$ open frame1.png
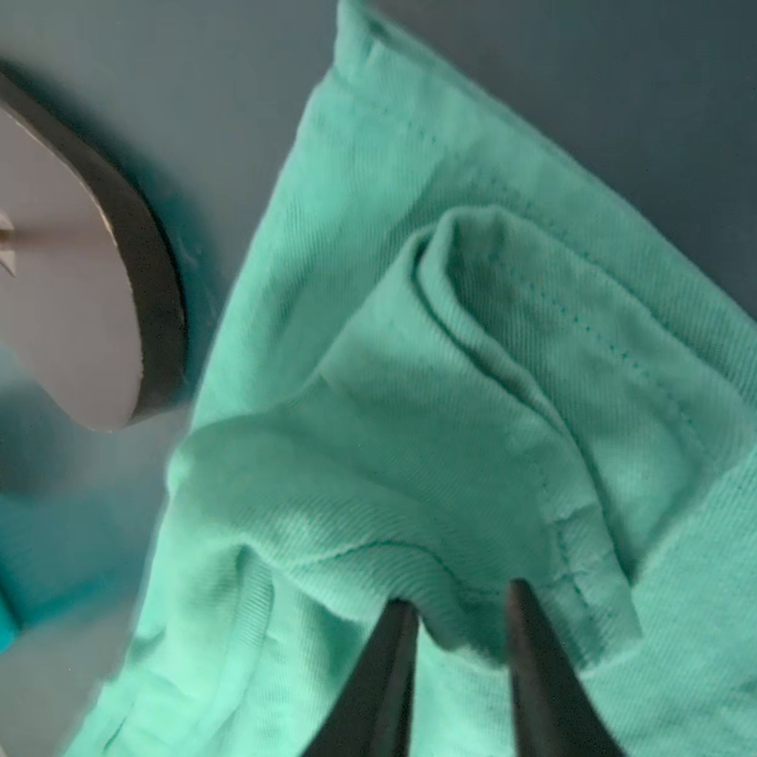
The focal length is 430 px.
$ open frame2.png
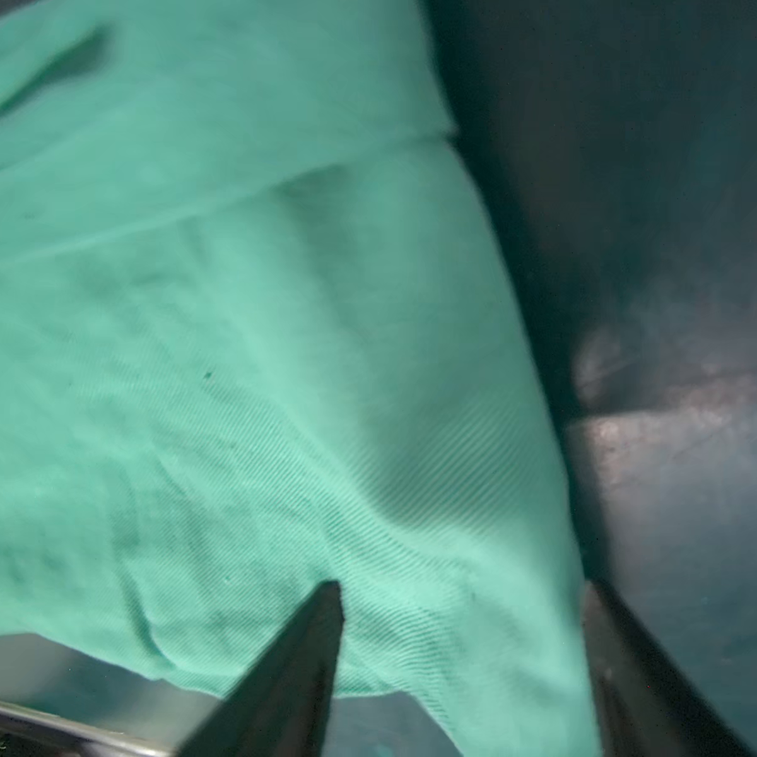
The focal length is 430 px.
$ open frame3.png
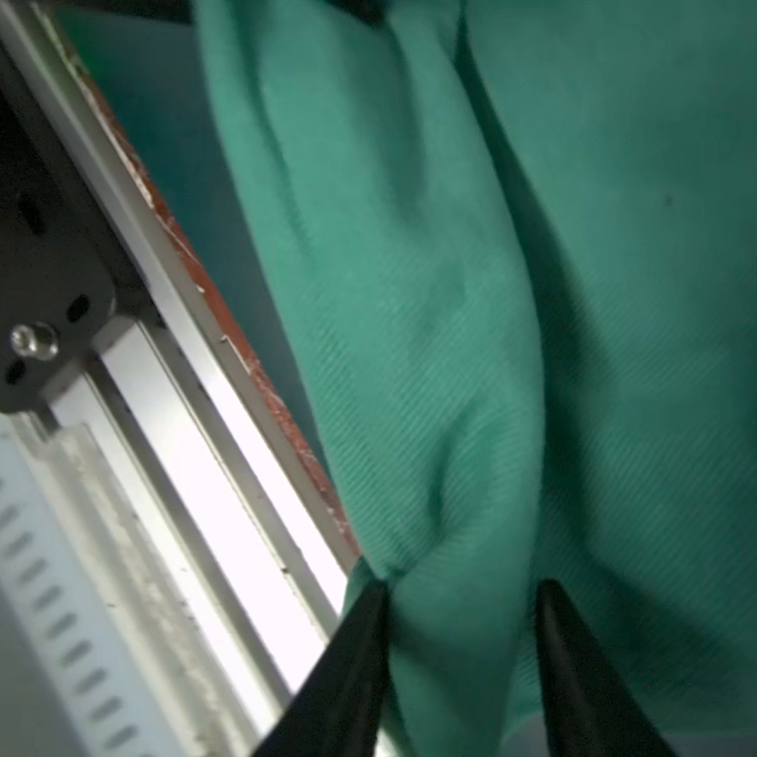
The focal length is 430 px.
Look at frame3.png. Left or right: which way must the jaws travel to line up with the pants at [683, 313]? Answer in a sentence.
Pretty sure it's right.
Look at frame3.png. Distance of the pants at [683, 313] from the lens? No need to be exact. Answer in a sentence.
The camera is 4 inches from the pants at [683, 313].
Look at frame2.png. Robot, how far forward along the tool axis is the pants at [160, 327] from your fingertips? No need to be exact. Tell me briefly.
2 inches.
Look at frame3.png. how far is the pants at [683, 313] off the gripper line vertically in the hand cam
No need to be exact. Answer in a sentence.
I'd say 2 inches up.
